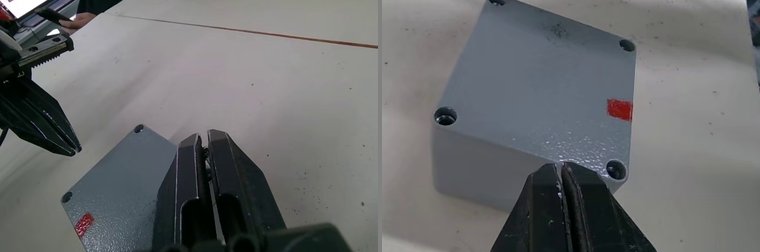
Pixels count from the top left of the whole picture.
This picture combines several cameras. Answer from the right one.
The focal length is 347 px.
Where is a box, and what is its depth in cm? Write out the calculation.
Pixel: (475, 177)
Edges: (448, 85), (628, 148)
Size in the image = √((628 − 448)² + (148 − 85)²) = 191 px
Real size ≈ 6.9 cm
Depth = focal length × real size ÷ size in the image = 347 × 6.9 ÷ 191 = 12.5 cm
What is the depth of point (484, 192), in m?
0.146
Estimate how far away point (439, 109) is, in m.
0.116
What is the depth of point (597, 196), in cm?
7.4
